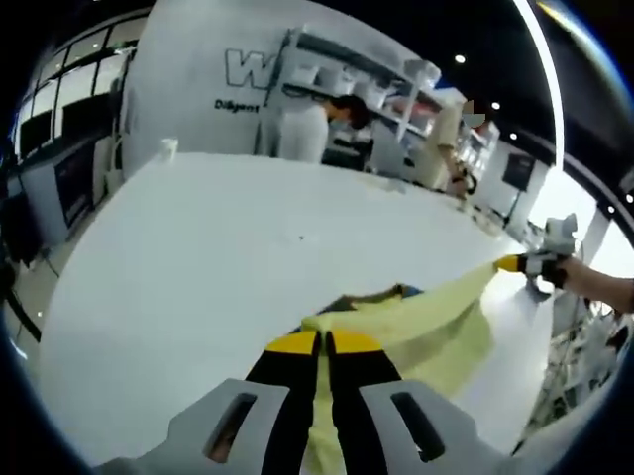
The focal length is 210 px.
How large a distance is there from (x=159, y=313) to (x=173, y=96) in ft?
8.244

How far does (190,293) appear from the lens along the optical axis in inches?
10.04

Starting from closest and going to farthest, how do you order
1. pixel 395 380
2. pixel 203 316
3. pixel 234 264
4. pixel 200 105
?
pixel 395 380, pixel 203 316, pixel 234 264, pixel 200 105

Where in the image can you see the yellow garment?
(417, 322)

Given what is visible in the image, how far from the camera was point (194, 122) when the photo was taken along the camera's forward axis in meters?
1.763

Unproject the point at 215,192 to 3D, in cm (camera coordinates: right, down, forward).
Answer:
(-29.4, -12.9, 51.8)

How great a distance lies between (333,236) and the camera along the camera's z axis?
49.5 centimetres

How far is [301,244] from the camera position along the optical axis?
0.431 meters

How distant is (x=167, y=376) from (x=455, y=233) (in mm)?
1032

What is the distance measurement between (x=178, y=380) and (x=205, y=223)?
1.063ft

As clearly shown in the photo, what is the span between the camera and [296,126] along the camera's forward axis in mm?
1088

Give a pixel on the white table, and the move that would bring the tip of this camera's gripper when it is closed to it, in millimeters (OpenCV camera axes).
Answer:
(197, 277), offset (-191, 9, 158)

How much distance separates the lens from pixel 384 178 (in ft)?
4.067

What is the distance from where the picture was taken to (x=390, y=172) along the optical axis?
2442mm

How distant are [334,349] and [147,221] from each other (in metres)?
0.470

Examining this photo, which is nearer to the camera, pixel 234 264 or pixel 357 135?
pixel 234 264

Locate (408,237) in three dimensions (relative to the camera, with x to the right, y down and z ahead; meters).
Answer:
(0.266, -0.003, 0.610)

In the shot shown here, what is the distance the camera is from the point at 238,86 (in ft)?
5.701

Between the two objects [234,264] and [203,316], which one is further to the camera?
[234,264]
